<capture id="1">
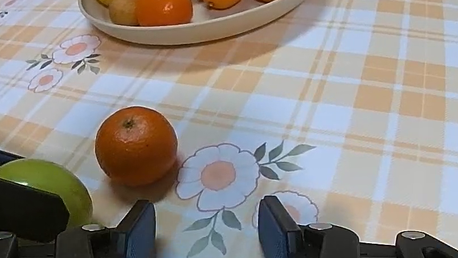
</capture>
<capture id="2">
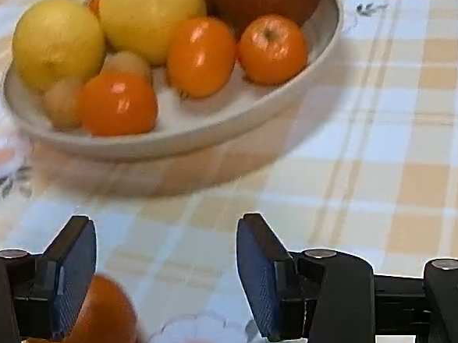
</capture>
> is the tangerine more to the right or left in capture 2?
left
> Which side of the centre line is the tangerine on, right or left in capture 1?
left
